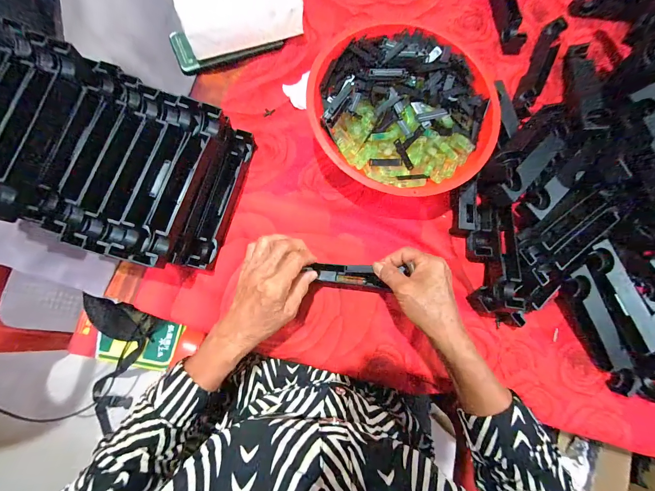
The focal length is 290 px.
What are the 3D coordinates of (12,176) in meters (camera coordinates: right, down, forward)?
(-0.310, -0.068, 0.283)

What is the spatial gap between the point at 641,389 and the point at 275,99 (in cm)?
67.4

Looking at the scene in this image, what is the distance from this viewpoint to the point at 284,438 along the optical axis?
0.24m

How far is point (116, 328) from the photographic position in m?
0.75

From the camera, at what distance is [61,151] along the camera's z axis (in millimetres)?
314

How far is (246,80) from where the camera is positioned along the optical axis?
443 millimetres

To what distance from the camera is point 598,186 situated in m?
0.41

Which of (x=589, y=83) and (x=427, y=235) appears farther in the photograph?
(x=589, y=83)

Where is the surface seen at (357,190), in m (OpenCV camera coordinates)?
(0.043, -0.078, 0.409)

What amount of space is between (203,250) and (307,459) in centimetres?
26.8

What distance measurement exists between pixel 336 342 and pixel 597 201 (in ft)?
1.35

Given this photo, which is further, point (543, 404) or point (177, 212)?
point (543, 404)

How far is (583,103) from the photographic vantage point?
443 mm

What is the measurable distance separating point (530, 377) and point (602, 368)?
106mm

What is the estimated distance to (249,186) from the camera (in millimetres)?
403

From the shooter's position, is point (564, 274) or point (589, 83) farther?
point (589, 83)

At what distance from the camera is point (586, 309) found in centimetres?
39.1

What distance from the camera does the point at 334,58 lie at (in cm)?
38.1

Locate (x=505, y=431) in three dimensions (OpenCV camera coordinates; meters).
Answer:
(0.175, 0.183, 0.281)

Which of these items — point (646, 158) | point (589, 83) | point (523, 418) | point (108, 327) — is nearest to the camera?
point (523, 418)

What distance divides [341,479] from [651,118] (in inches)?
21.86

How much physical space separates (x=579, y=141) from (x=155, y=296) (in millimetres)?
634

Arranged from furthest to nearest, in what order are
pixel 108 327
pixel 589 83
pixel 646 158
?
pixel 108 327, pixel 589 83, pixel 646 158
